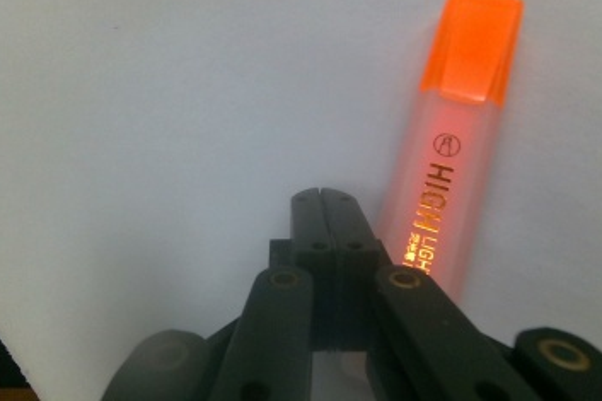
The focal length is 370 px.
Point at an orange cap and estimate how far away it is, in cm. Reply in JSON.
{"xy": [469, 60], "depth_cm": 11.0}
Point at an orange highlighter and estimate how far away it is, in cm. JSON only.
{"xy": [430, 214], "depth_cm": 10.6}
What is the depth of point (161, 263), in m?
0.121
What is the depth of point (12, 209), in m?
0.137
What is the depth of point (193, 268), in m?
0.119
